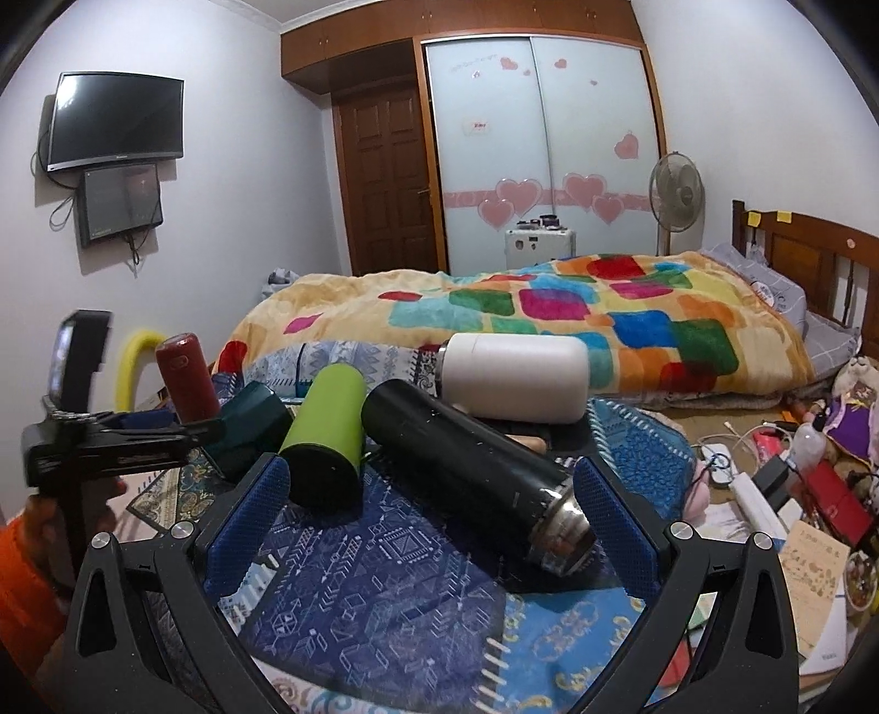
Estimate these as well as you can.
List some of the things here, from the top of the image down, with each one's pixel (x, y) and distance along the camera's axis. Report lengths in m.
- electric fan: [676, 194], 1.157 m
- colorful blanket: [685, 322], 0.586 m
- red can: [182, 364], 0.300 m
- white cylindrical bottle: [544, 379], 0.272 m
- green cylindrical bottle: [322, 448], 0.215 m
- blue patterned pouch: [652, 459], 0.305 m
- black thermos bottle: [518, 498], 0.163 m

